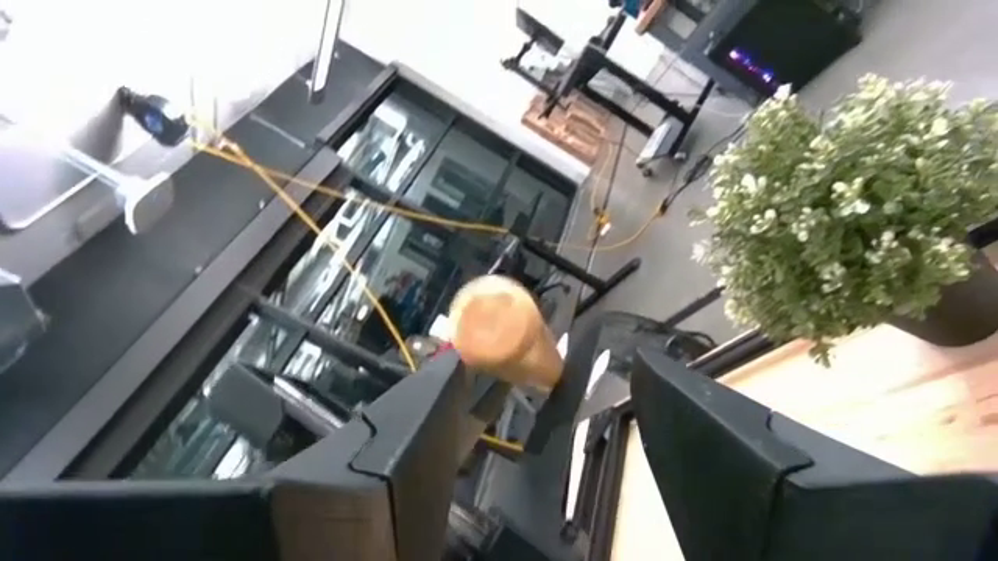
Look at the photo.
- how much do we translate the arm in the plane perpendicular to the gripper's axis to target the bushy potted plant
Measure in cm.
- That's 18.0 cm right and 0.7 cm up.
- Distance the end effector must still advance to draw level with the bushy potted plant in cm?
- Roughly 17.9 cm ahead of the tips.
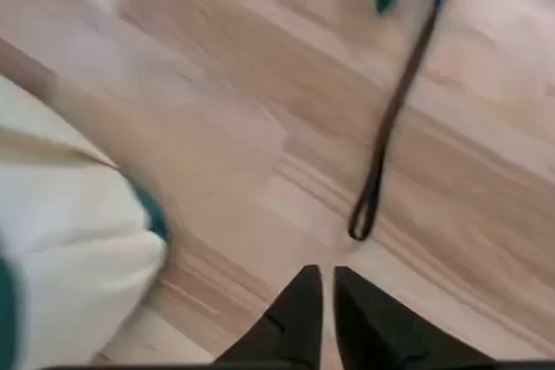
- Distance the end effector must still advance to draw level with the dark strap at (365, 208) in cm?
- Roughly 8.0 cm ahead of the tips.
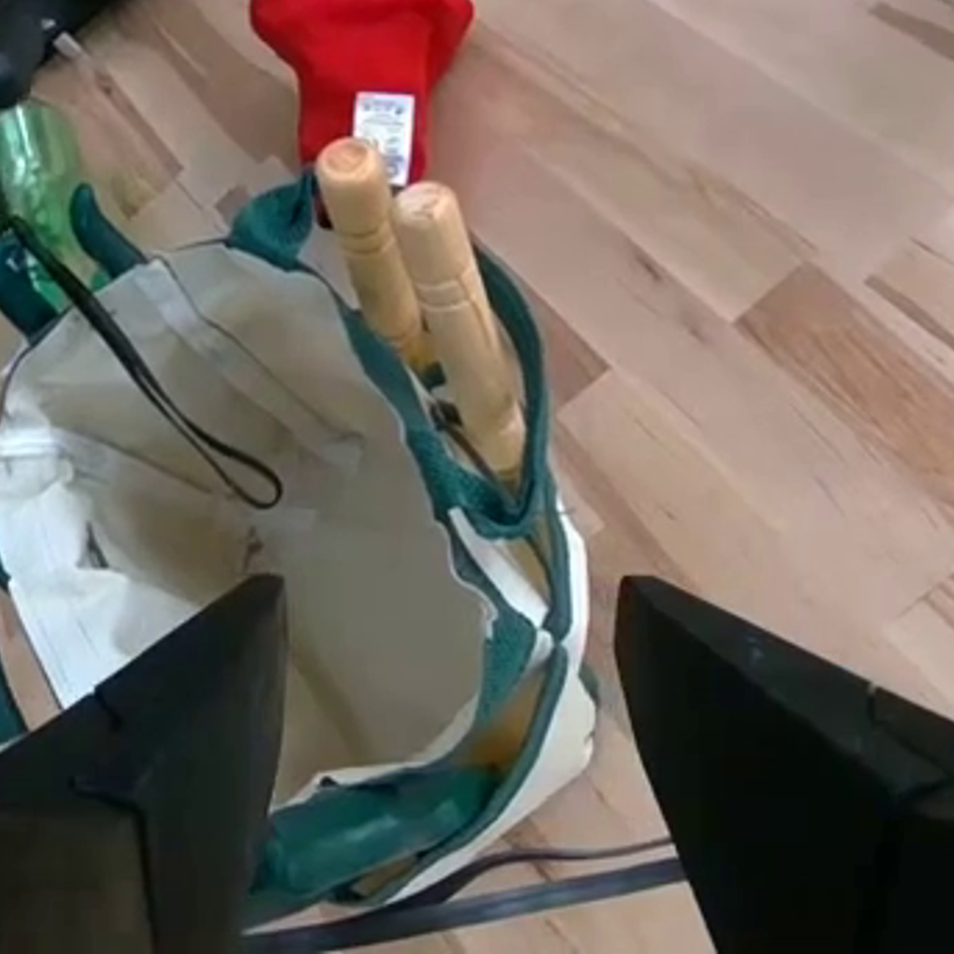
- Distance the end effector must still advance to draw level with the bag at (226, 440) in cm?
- Roughly 25.0 cm ahead of the tips.
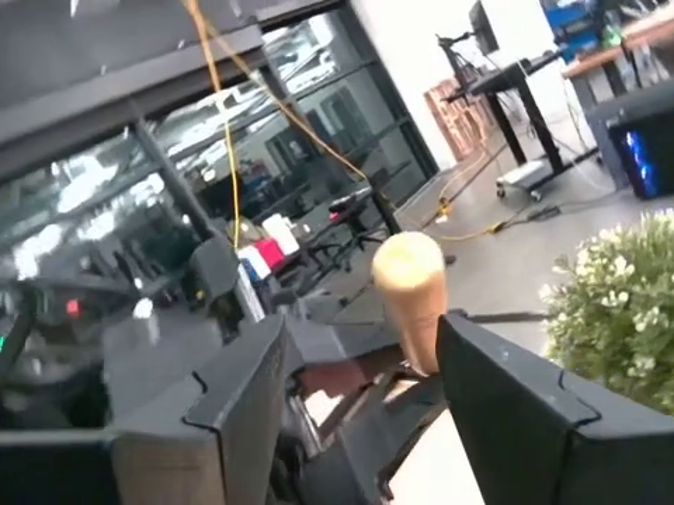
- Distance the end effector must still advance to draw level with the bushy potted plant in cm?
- Roughly 18.3 cm ahead of the tips.
